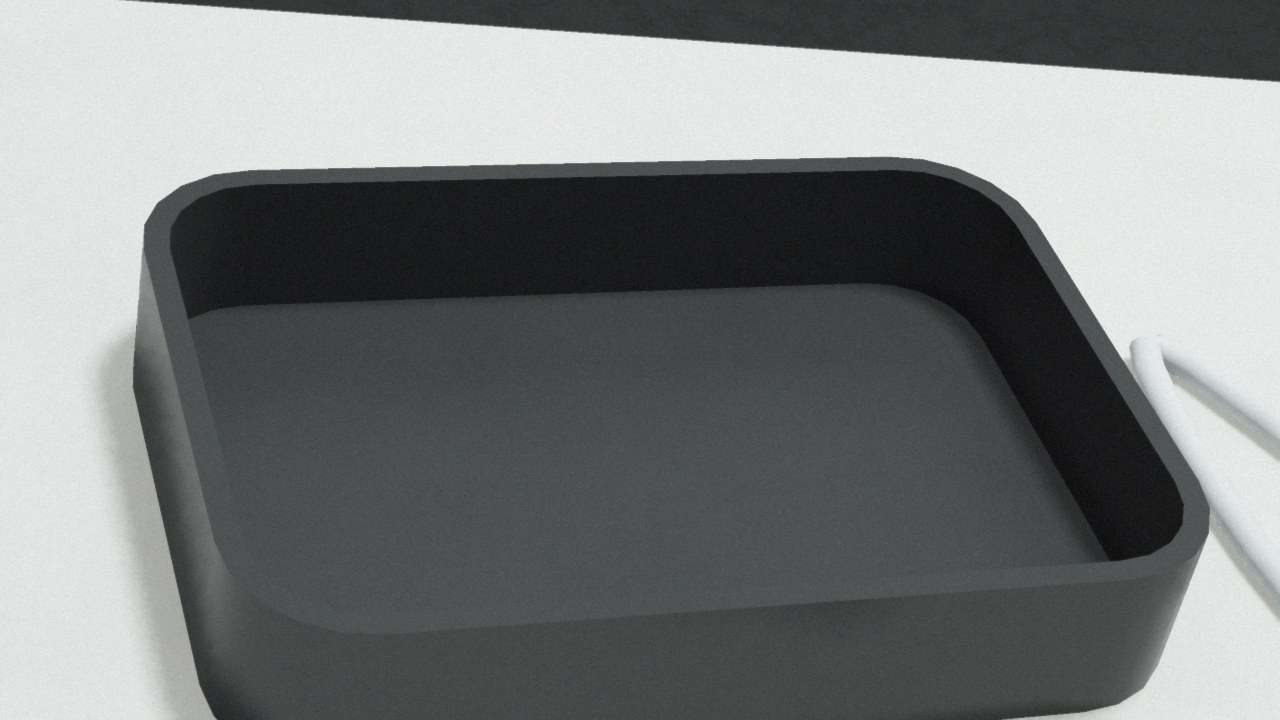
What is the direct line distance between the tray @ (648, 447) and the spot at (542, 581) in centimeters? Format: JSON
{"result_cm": 3.8}
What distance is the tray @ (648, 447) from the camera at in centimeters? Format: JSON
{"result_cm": 46.1}
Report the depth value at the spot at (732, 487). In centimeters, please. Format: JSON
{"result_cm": 45.7}
